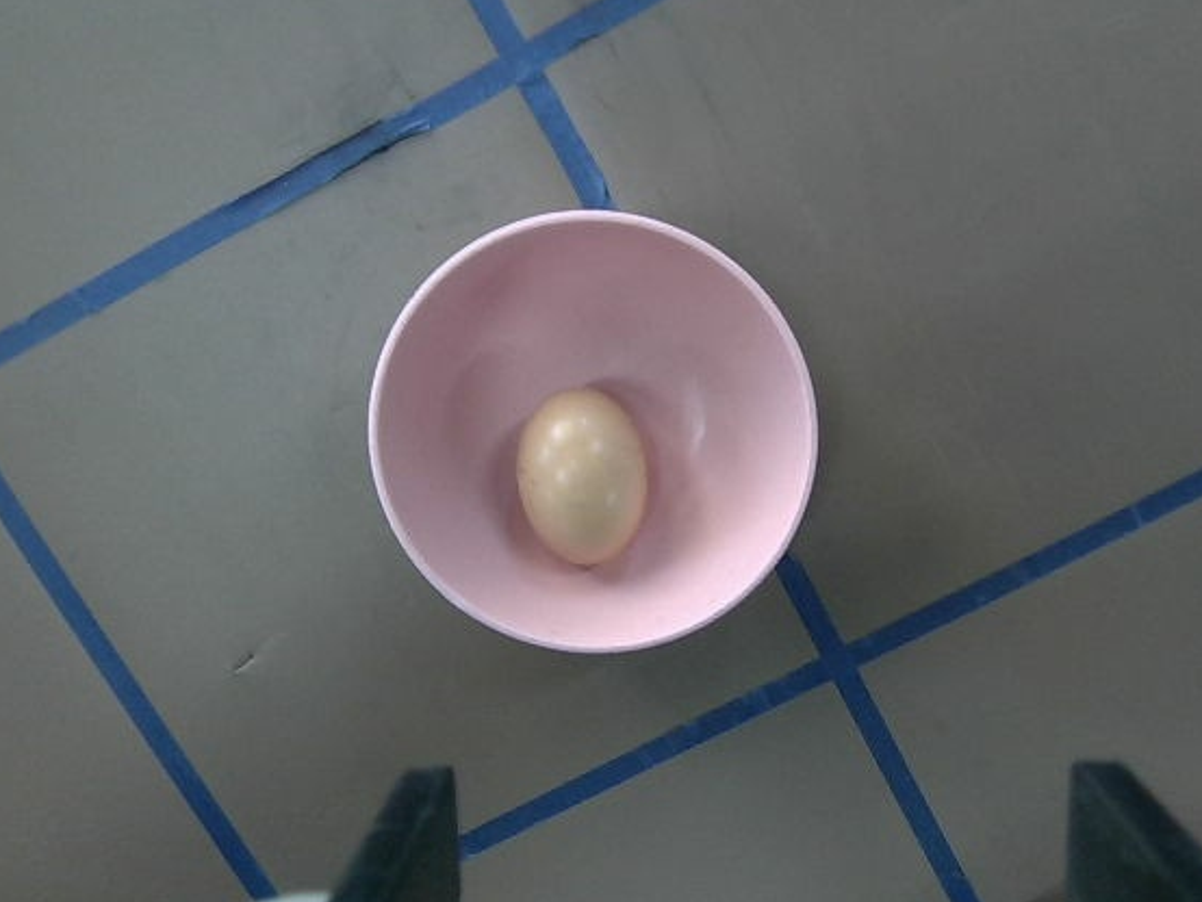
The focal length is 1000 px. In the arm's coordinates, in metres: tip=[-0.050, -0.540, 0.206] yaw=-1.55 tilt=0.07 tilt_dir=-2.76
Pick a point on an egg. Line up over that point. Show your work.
Egg: pixel (582, 467)
Going straight down, the gripper lands at: (702, 508)
Offset right in the picture: about -0.040 m
Offset up in the picture: about 0.018 m
Picture right, in the arm's axes = (cos(yaw), sin(yaw)) = (cos(-1.55), sin(-1.55)) = (0.021, -1.000)
Picture up, in the arm's axes = (-sin(yaw), cos(yaw)) = (1.000, 0.021)
Move = offset right * picture right + offset up * picture up = -0.040 * (0.021, -1.000) + 0.018 * (1.000, 0.021) = (0.017, 0.040) m
Goal = tip + move = (-0.050, -0.540) + (0.017, 0.040) = (-0.033, -0.500) m
Distance to move = sqrt(0.017^2 + 0.040^2) = 0.043 m
Lined up before moving (within 0.02 m)? 0.043 >= 0.02, so no
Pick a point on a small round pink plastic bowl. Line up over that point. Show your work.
Small round pink plastic bowl: pixel (621, 304)
Going straight down, the gripper lands at: (702, 508)
Offset right in the picture: about -0.027 m
Offset up in the picture: about 0.069 m
Picture right, in the arm's axes = (cos(yaw), sin(yaw)) = (cos(-1.55), sin(-1.55)) = (0.021, -1.000)
Picture up, in the arm's axes = (-sin(yaw), cos(yaw)) = (1.000, 0.021)
Move = offset right * picture right + offset up * picture up = -0.027 * (0.021, -1.000) + 0.069 * (1.000, 0.021) = (0.068, 0.028) m
Goal = tip + move = (-0.050, -0.540) + (0.068, 0.028) = (0.018, -0.512) m
Distance to move = sqrt(0.068^2 + 0.028^2) = 0.074 m
Lined up before moving (within 0.02 m)? 0.074 >= 0.02, so no
